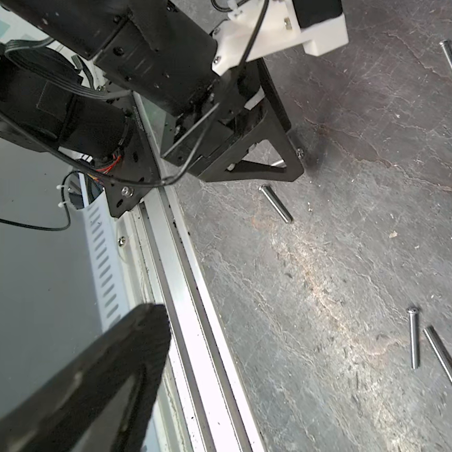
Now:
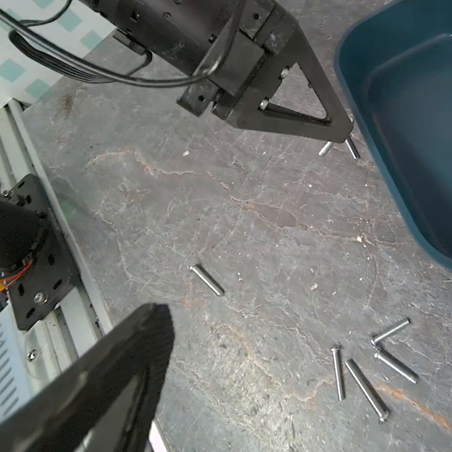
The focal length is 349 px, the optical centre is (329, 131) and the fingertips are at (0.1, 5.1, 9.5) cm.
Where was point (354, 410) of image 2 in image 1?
[429, 382]
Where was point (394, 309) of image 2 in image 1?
out of view
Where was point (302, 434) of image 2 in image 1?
[366, 387]
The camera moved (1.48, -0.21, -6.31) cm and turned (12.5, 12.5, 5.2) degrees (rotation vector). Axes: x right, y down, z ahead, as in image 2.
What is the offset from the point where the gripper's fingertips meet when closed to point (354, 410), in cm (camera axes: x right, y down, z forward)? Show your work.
In image 1: (429, 382)
Lens distortion: small
With the camera's turn undone = (429, 382) rotated by (-12.5, -12.5, -5.2) degrees = (391, 494)
Shift in y = 494 - 410 = 84 px
Pixels from centre = 494 - 131 = 363 px
Depth = (focal length · move down - pixels from centre · move ahead) / shift = (349 · (-0.21) - 363 · (-6.31)) / 84 = (-73.29 - (-2290.53)) / 84 = 2217.24 / 84 = 26.4 cm
Right of the camera ≈ 1.9 cm
Down from the camera ≈ 19.8 cm
Offset = (right, down, depth) - fingertips = (1.9, 19.8, 26.4) - (0.1, 5.1, 9.5) = (1.8, 14.7, 16.9) cm
If I closed now, would that point be between the fingertips? no
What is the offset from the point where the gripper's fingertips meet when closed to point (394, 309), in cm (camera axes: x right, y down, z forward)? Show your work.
In image 1: out of view, so can't triangulate
Estimated depth ≈ 28.1 cm
Right of the camera ≈ 5.2 cm
Down from the camera ≈ 13.4 cm
Offset = (right, down, depth) - fingertips = (5.2, 13.4, 28.1) - (0.1, 5.1, 9.5) = (5.1, 8.3, 18.6) cm
If I closed now, would that point be between the fingertips? no
